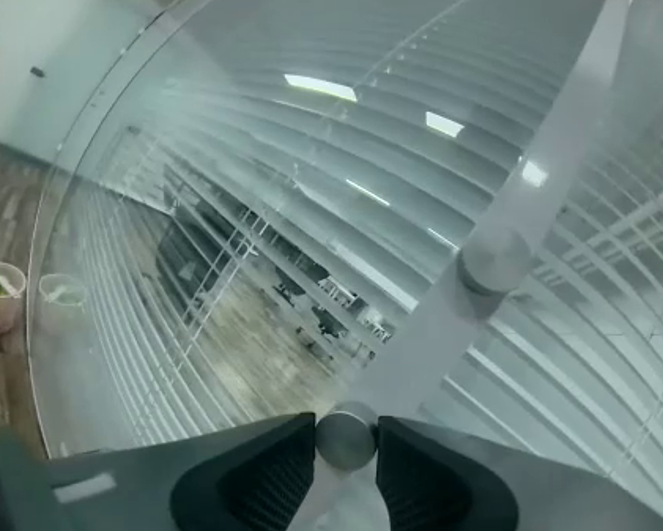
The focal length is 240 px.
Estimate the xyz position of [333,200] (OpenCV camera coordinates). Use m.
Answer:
(0.001, -0.050, 0.186)

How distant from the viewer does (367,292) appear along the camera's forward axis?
0.161 m

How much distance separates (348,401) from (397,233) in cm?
11.1

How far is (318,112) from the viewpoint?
0.215 meters

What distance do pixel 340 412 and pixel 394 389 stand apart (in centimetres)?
2.9

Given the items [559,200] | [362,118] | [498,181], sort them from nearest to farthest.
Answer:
[559,200] < [498,181] < [362,118]

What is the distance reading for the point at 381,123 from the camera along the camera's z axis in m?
0.185

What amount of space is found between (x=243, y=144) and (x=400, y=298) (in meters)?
0.231

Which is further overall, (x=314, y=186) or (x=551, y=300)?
(x=314, y=186)

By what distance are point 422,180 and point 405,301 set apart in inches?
3.43

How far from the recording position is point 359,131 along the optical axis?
0.628ft

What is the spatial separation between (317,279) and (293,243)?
37 mm

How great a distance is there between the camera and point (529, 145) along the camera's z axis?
0.353 feet

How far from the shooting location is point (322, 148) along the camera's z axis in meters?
0.203

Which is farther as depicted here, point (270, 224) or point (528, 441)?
point (270, 224)

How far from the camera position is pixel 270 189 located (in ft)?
0.705

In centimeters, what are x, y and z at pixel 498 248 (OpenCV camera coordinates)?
(7.2, -1.0, 9.0)

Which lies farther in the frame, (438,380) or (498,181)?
(498,181)

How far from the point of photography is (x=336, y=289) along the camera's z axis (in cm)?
17.0

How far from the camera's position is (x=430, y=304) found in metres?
0.108

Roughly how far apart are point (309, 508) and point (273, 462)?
8.9 centimetres

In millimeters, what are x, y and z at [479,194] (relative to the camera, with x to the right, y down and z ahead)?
(98, -51, 143)

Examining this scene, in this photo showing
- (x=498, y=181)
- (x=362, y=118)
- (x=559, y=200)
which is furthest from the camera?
(x=362, y=118)
